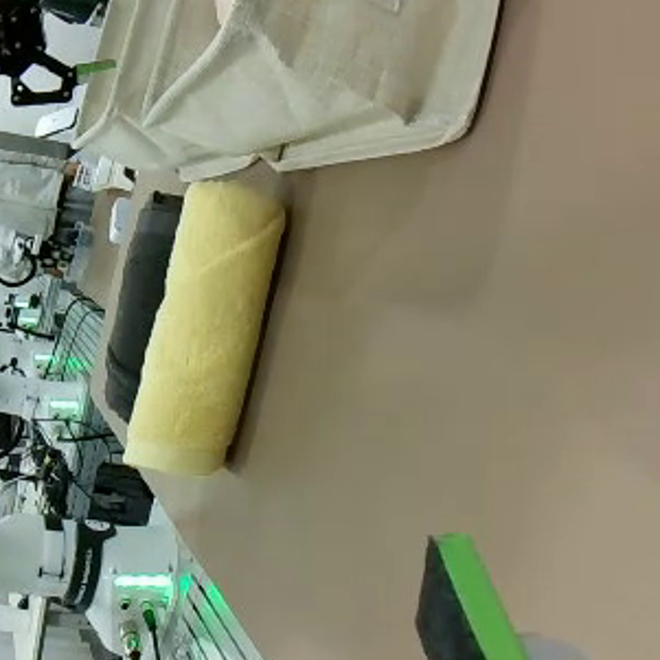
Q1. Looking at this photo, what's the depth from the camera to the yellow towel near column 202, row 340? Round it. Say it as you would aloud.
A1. twenty-two inches

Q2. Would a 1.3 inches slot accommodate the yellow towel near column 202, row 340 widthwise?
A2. nope

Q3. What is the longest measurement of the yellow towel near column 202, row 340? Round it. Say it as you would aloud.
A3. eight inches

